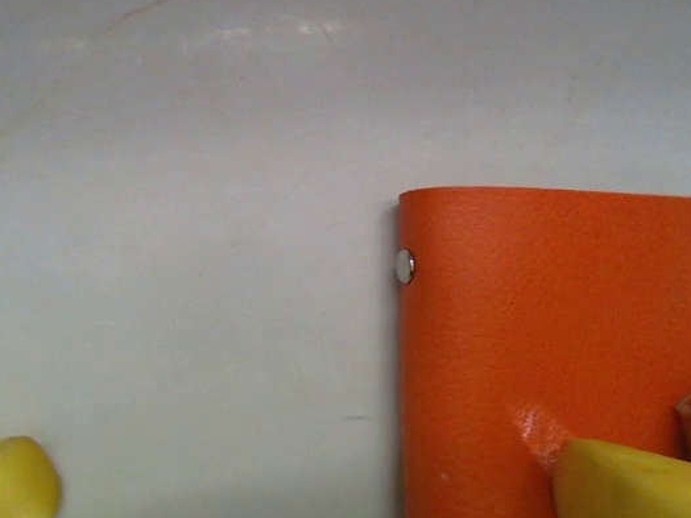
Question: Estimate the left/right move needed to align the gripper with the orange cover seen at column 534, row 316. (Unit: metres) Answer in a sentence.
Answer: Measured sideways from the fingers, the position of the orange cover seen at column 534, row 316 is 0.046 m to the right.

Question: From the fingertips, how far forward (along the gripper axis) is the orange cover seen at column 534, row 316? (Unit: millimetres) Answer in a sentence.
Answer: Looking down the gripper's axis, the fingertips are behind the orange cover seen at column 534, row 316 by 17 mm.

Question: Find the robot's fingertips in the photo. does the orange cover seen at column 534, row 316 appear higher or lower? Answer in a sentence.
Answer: The orange cover seen at column 534, row 316 is higher in the photo.

